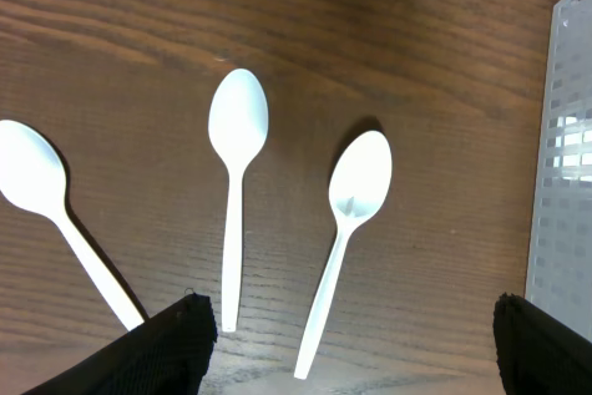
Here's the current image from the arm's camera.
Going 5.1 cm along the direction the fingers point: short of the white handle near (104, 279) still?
Yes.
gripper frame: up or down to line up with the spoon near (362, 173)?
In gripper coordinates, the vertical direction toward the spoon near (362, 173) is down.
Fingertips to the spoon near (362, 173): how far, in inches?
Close to 6.8 in.
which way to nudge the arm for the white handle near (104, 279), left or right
I'm going with left.
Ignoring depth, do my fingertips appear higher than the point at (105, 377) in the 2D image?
Yes.
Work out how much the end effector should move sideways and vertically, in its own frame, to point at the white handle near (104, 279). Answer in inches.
Move the gripper 6.0 in to the left and 3.8 in down.
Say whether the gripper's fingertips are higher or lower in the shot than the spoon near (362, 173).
The gripper's fingertips are lower in the shot.
